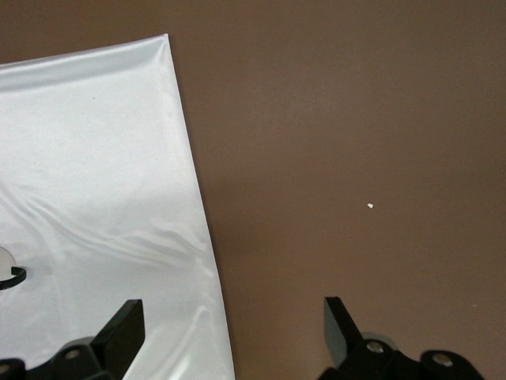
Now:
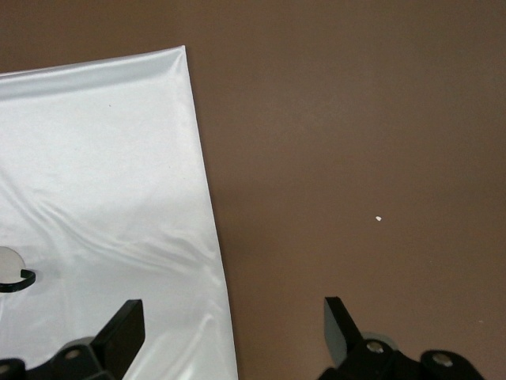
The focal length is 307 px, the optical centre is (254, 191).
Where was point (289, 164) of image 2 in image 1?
[278, 153]
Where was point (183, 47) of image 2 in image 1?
[165, 35]
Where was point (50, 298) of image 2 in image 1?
[43, 294]
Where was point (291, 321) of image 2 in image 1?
[285, 310]
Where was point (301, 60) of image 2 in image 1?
[288, 46]
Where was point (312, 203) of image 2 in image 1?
[303, 192]
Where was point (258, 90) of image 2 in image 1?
[244, 78]
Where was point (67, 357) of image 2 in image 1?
on the gripper
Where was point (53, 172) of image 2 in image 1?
[39, 167]
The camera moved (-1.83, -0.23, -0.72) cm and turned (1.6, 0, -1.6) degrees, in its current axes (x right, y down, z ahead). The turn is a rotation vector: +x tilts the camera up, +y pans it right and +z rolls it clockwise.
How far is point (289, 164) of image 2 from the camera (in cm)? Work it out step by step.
Match in image 1: (278, 153)
Lens distortion: small
Corrected for the turn = (278, 153) rotated by (-1.6, 0, 1.6) degrees = (279, 162)
Parallax in x = 279 - 289 = -10 px
Pixels from centre = 279 - 254 = 25 px
Depth = (focal length * move right - pixels from centre * move ahead) / parallax = (307 * (-1.83) - 25 * (-0.72)) / (-10) = (-561.81 - (-18)) / (-10) = -543.81 / (-10) = 54.4 cm
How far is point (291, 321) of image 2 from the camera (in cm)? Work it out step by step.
Match in image 1: (285, 310)
Lens distortion: small
Corrected for the turn = (285, 310) rotated by (-1.6, 0, 1.6) degrees = (282, 321)
Parallax in x = 282 - 291 = -9 px, too small to triangulate
Depth ~ 59.2 cm
